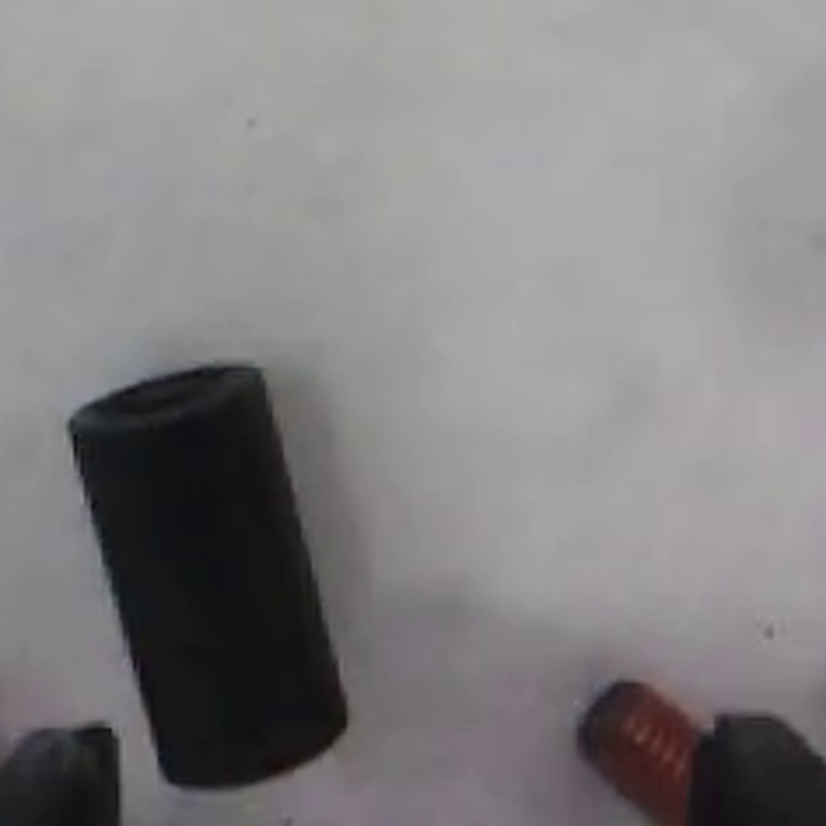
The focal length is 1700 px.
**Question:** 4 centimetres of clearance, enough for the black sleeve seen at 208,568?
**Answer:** yes

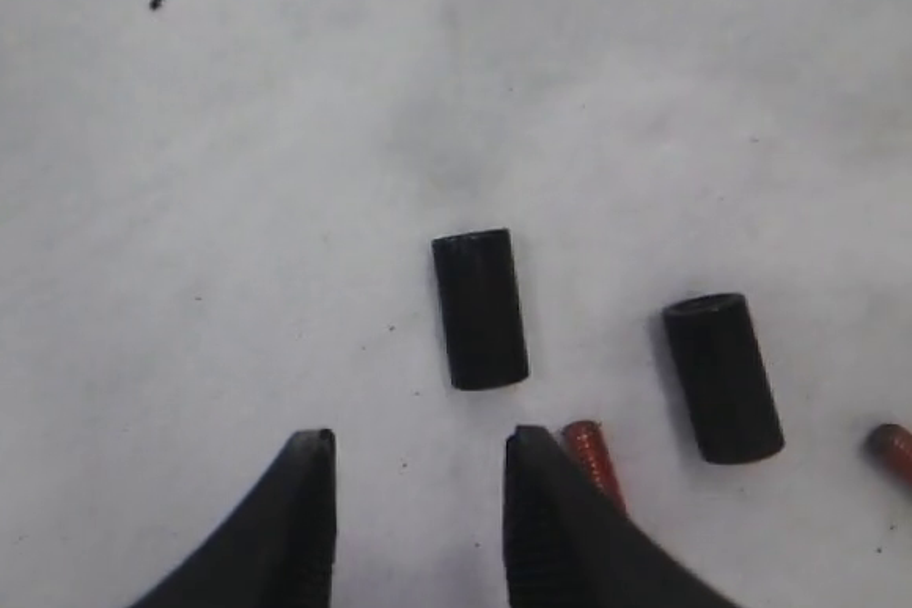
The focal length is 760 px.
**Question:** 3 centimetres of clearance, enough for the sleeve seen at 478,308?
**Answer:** yes

